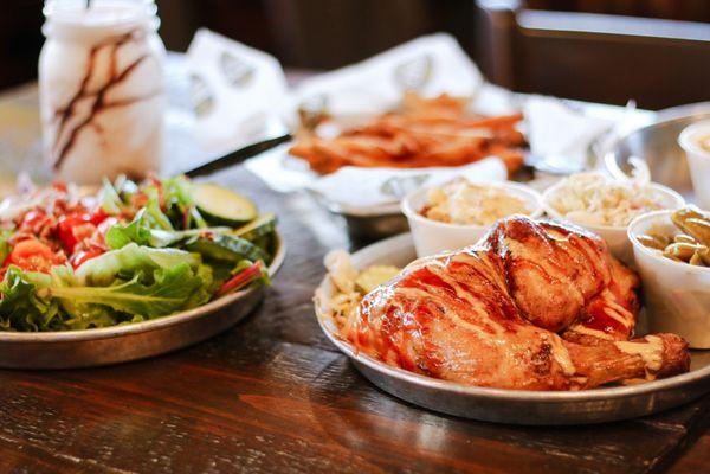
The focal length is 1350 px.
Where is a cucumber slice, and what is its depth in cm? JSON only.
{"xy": [226, 248], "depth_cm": 76.2}
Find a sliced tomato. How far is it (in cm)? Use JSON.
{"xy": [34, 256], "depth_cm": 76.8}
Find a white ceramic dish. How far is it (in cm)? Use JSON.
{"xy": [456, 232], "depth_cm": 75.8}
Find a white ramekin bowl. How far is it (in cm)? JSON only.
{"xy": [613, 231], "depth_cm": 73.5}
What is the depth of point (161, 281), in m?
0.73
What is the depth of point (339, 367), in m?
0.72
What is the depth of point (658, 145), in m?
0.94
